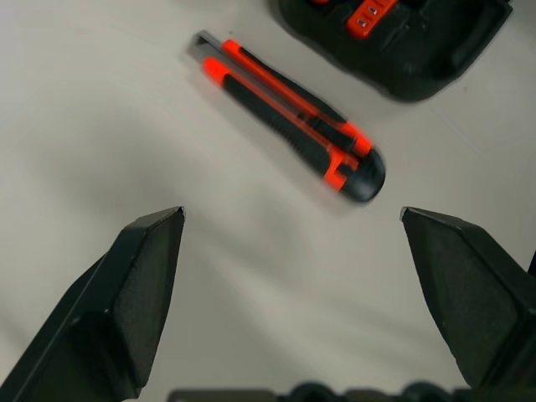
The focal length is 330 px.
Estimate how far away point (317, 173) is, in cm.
20.6
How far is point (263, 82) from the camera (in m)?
0.210
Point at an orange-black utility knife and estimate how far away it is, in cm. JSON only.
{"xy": [336, 148], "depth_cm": 19.8}
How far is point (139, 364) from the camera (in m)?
0.069
